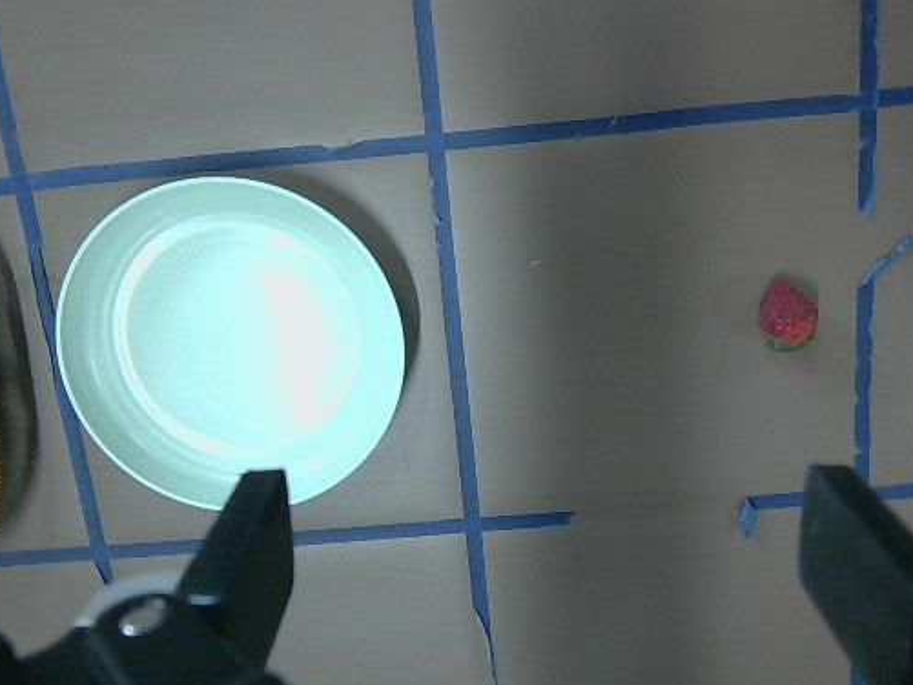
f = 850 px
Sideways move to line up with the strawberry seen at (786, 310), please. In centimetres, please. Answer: 14.8 cm to the right.
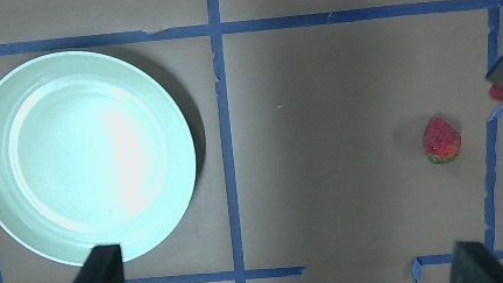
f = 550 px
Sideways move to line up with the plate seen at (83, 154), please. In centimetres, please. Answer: 16.7 cm to the left.
